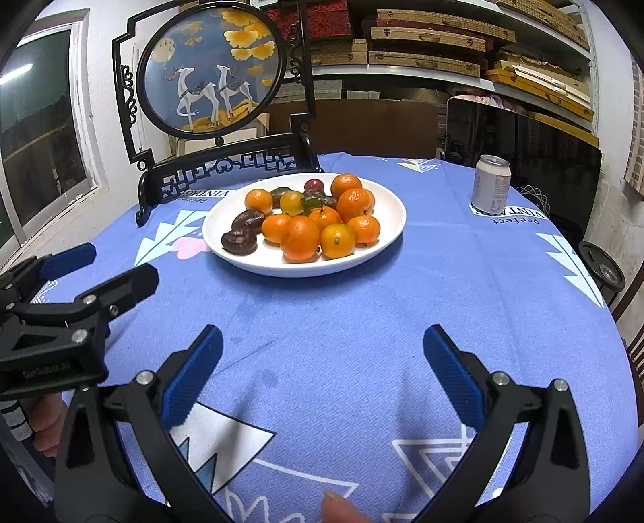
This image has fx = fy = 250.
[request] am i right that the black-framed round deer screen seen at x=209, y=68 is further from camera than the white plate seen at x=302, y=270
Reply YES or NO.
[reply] YES.
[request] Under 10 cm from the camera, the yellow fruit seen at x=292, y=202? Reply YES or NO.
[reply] NO.
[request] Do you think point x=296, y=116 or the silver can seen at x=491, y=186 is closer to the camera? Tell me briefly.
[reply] Should be the silver can seen at x=491, y=186.
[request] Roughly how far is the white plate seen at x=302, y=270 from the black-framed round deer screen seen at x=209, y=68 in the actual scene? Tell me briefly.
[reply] Close to 43.8 cm.
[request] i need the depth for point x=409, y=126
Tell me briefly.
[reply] About 96.7 cm from the camera.
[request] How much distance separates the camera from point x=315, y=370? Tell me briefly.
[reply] Approximately 16.8 cm.
